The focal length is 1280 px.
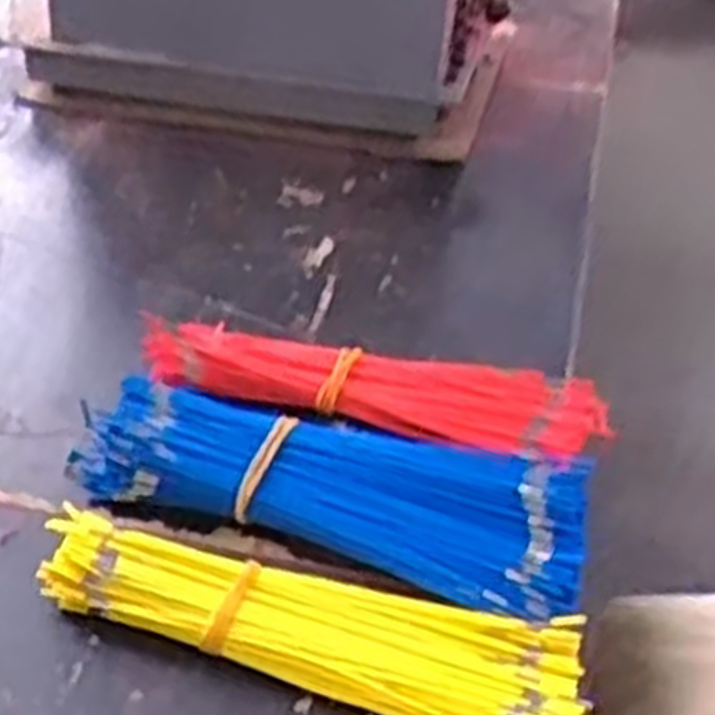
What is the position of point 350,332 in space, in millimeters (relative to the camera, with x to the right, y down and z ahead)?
(-4, -14, 765)

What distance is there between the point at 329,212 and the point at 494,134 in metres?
0.171

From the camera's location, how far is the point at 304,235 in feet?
2.778

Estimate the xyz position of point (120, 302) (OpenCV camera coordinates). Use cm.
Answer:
(-14.2, -3.2, 76.6)

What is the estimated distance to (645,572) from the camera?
1413mm

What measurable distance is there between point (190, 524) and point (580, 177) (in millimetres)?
483

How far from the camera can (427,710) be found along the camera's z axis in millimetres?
512

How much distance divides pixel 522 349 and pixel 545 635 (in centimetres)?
27.1

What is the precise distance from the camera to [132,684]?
0.527m

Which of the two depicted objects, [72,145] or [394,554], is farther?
[72,145]

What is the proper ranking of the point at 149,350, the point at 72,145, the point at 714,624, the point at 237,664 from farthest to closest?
the point at 72,145
the point at 149,350
the point at 714,624
the point at 237,664

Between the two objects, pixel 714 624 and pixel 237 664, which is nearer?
pixel 237 664

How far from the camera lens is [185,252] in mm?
834

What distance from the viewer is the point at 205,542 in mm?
602

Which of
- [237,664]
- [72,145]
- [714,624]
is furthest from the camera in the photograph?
[72,145]

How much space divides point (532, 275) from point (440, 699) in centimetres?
40.0

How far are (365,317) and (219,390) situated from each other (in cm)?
12.5

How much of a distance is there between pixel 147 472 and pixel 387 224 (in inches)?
12.27

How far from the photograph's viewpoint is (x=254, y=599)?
1.786 feet

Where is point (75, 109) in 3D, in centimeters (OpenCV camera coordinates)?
(-21.2, -18.4, 98.0)

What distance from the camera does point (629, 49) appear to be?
101.02 inches

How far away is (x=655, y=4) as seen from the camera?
2.692m

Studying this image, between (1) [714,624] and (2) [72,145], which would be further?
(2) [72,145]
